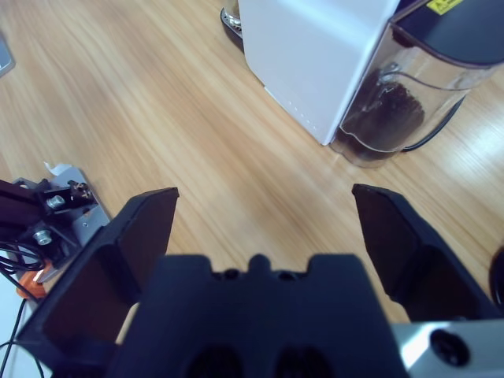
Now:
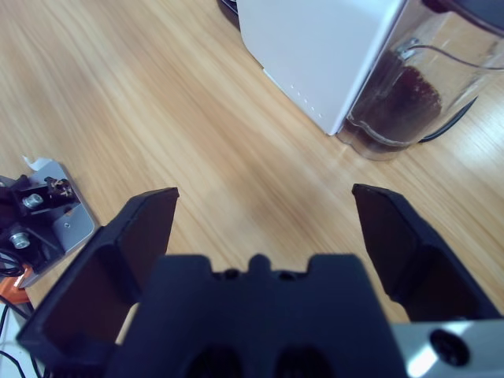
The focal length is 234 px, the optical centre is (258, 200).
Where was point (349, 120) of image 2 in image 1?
[341, 129]
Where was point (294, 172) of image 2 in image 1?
[292, 177]
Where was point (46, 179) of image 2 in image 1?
[69, 183]
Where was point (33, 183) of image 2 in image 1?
[53, 187]
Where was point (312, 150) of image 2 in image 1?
[308, 159]
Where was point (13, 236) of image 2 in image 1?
[37, 233]
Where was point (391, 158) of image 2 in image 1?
[379, 166]
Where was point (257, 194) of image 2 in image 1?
[259, 197]
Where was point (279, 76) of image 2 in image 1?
[278, 93]
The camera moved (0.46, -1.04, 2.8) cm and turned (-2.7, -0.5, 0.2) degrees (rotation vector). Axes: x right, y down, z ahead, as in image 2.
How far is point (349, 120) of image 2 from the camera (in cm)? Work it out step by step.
Match in image 1: (341, 129)
Lens distortion: small
Corrected for the turn = (341, 129) rotated by (2.7, 0.5, -0.2) degrees = (344, 116)
Shift in x = 344 - 349 = -5 px, too small to triangulate
Depth ≈ 23.6 cm
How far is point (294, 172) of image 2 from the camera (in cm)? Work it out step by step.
Match in image 1: (292, 177)
Lens distortion: small
Corrected for the turn = (292, 177) rotated by (2.7, 0.5, -0.2) degrees = (294, 166)
Shift in y = 166 - 172 = -6 px, too small to triangulate
Depth ≈ 26.5 cm
